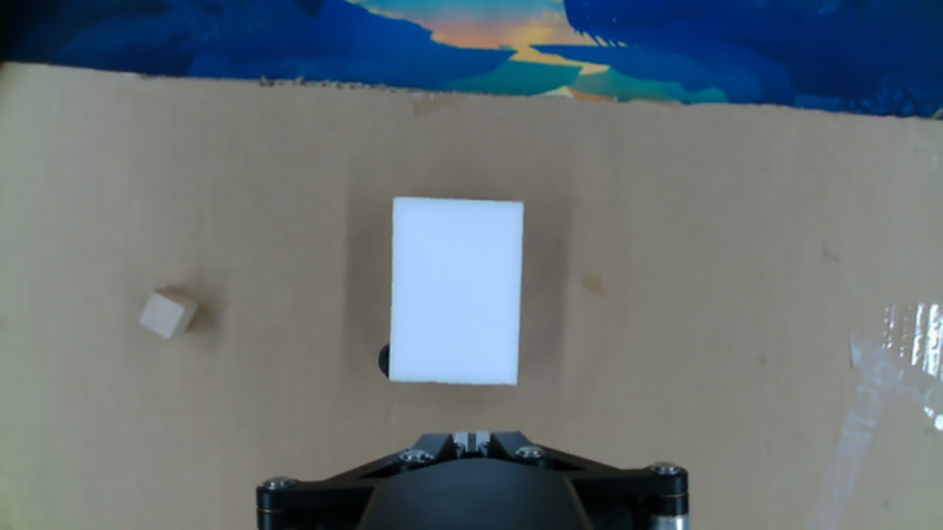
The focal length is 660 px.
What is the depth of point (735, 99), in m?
0.385
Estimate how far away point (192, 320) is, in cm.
38.3
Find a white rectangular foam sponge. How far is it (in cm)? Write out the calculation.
Position in the image: (457, 236)
Opposite edges: (452, 383), (459, 201)
Size in the image = sqrt((459 - 452)^2 + (383 - 201)^2) = 182 px
Actual size: about 9.8 cm
Depth = focal length * actual size / size in the image = 660 * 9.8 / 182 = 35.5 cm
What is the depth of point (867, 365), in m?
0.396
